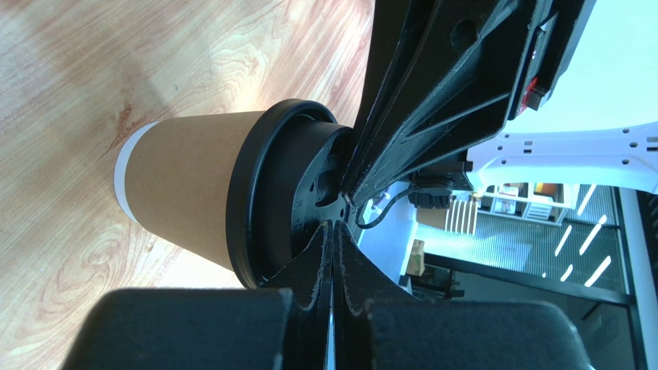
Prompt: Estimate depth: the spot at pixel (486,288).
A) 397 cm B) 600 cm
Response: A

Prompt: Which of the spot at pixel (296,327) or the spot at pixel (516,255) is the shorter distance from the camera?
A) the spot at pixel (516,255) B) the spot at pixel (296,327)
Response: B

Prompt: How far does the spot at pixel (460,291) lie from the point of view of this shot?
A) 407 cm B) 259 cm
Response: A

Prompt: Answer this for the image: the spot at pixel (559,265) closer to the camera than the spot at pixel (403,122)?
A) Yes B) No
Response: B

